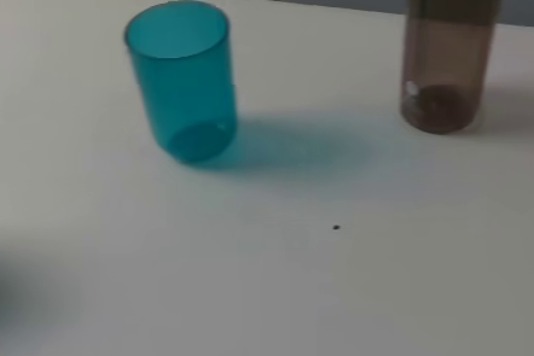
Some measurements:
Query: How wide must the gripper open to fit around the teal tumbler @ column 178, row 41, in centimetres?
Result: About 6.4 cm across.
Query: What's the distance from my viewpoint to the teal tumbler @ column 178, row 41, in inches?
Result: Estimated at 21.9 in.
